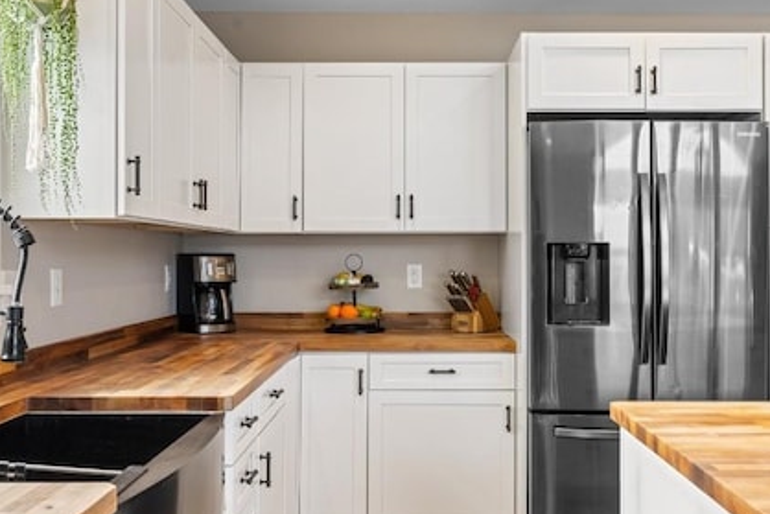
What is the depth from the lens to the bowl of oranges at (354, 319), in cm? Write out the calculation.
Edge pixels: (326, 317), (382, 317)
Real size parallel to the image plane ≈ 25.7 cm
Apparent size = 382 - 326 = 56 px
Focal length ≈ 740 px
Distance = focal length * real size / apparent size = 740 * 25.7 / 56 = 339.6 cm
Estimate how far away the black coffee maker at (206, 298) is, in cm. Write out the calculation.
Edge pixels: (206, 253), (206, 333)
Real size parallel to the image plane ≈ 37.1 cm
Apparent size = 333 - 253 = 80 px
Distance = focal length * real size / apparent size = 740 * 37.1 / 80 = 343.2 cm
